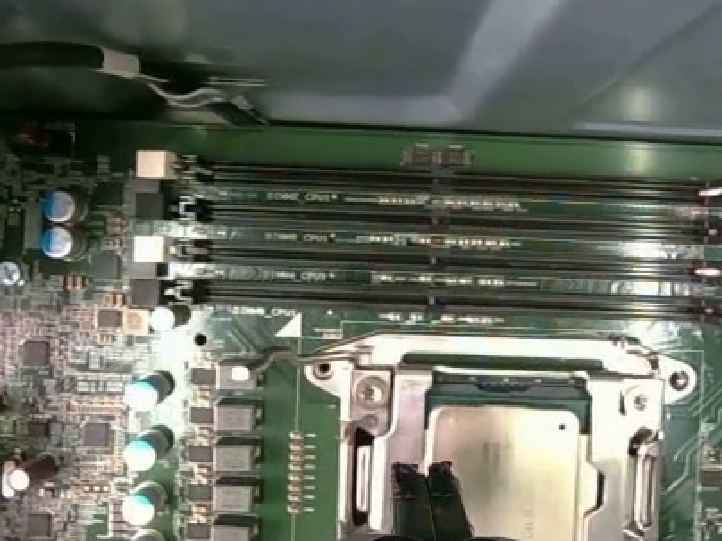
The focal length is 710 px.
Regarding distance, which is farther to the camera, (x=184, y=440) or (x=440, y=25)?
(x=184, y=440)

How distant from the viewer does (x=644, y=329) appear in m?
0.187

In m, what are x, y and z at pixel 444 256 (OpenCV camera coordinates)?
(0.022, -0.004, 0.187)

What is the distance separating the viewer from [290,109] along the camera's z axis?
0.606 feet

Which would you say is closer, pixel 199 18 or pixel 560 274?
pixel 199 18

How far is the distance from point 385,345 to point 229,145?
2.64 inches

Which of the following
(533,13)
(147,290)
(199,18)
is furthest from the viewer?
(147,290)

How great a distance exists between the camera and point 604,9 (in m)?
0.097

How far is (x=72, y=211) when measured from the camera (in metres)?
0.181

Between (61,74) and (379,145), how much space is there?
78 mm

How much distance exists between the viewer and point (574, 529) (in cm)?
18.2

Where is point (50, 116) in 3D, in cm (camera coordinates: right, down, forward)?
(-8.2, -4.1, 18.9)

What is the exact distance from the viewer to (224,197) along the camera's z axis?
7.35 inches

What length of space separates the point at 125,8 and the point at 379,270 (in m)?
0.093

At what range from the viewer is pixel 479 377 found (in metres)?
0.187

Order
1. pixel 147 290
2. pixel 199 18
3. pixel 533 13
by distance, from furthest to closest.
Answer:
pixel 147 290 > pixel 199 18 > pixel 533 13

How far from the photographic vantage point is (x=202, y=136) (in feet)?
0.619

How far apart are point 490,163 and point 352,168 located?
3.6cm

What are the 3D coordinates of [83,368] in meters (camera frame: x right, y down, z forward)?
(-0.074, 0.026, 0.191)

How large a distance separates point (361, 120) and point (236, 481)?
10.0 cm

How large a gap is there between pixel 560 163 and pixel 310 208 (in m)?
0.067

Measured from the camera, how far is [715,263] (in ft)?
0.597

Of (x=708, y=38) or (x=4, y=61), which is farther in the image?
(x=4, y=61)
